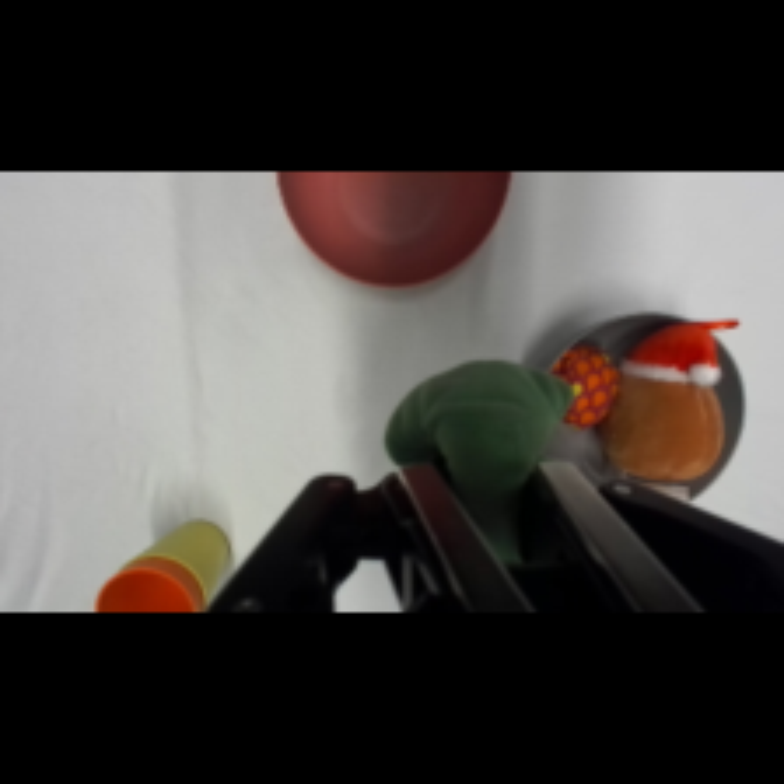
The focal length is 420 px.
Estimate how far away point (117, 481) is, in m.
0.42
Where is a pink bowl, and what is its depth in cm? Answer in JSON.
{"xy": [397, 229], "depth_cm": 37.3}
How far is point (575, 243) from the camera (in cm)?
38.4
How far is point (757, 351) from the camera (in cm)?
40.5
